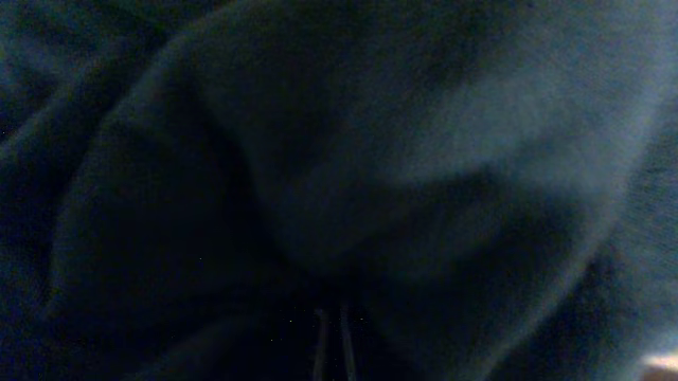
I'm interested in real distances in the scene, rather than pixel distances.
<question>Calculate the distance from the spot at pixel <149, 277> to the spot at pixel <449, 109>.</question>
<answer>Around 10 centimeters</answer>
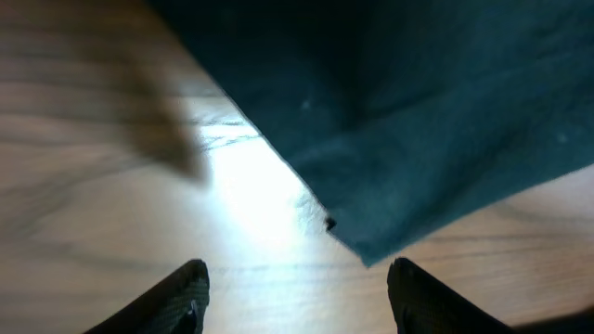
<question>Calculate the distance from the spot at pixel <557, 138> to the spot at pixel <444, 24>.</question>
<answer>Around 9 centimeters</answer>
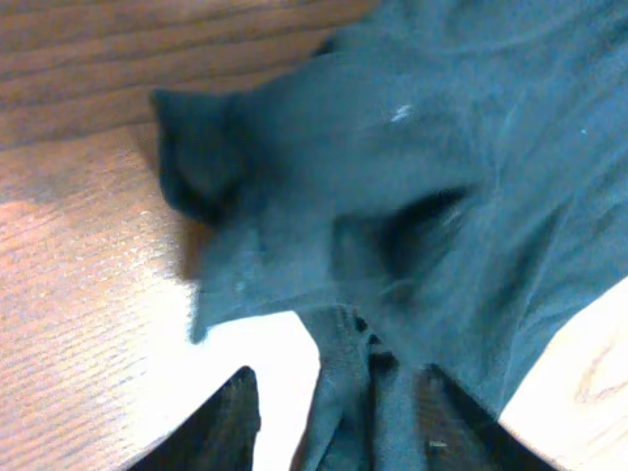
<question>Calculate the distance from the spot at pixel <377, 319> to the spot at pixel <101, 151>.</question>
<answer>Around 14 centimeters</answer>
